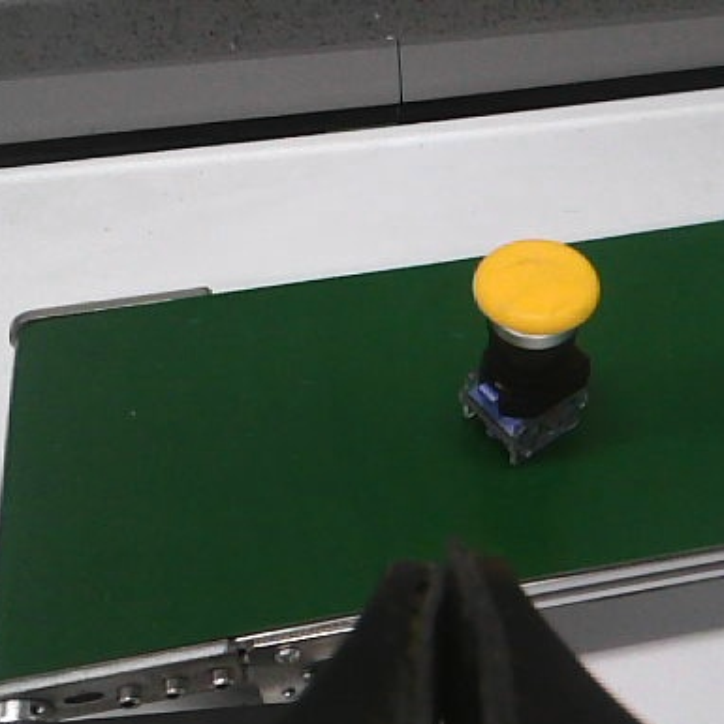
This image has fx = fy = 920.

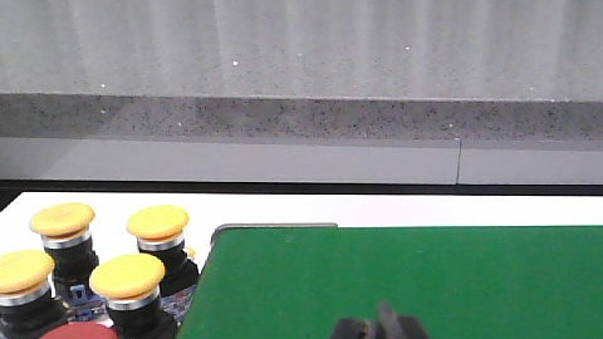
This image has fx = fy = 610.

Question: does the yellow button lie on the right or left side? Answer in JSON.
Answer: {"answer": "left"}

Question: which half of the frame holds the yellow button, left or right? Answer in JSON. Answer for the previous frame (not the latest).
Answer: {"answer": "right"}

